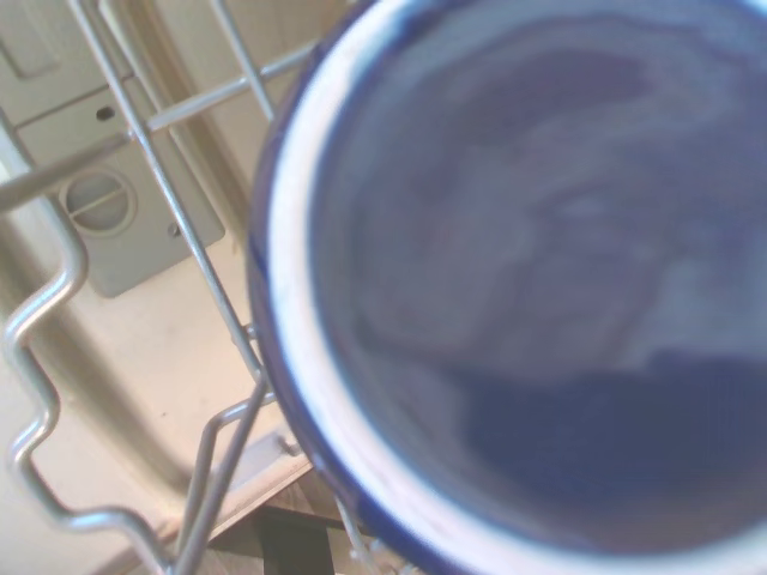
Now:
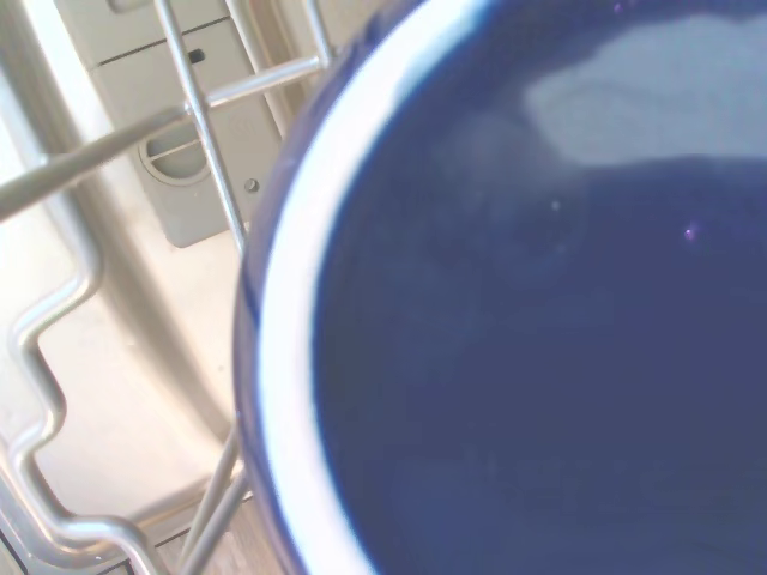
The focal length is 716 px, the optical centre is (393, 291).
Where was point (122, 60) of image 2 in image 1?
[34, 123]
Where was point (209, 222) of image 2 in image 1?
[139, 266]
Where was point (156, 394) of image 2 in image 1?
[101, 447]
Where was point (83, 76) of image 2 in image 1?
out of view
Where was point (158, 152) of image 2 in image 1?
[79, 207]
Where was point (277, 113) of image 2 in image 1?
[191, 158]
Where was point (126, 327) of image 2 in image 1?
[63, 383]
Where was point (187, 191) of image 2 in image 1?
[111, 241]
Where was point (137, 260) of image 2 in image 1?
[67, 315]
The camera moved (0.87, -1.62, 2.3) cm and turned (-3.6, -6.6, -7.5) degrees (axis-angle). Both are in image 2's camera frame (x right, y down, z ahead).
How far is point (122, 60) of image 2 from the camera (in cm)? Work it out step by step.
Match in image 1: (34, 123)
Lens distortion: small
With the camera's turn undone = (34, 123) rotated by (3.6, 6.6, 7.5) degrees = (153, 45)
Shift in x = 153 − 122 = 31 px
Pixels from centre = 153 − 393 = -240 px
Depth = (focal length × move right − pixels from centre × move ahead) ÷ shift = (716 × 0.87 − (-240) × 2.3) ÷ 31 = (622.92 − (-552)) ÷ 31 = 1174.92 ÷ 31 = 37.9 cm
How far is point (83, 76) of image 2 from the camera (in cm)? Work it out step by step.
Match in image 1: out of view, so can't triangulate
Depth ≈ 37.0 cm
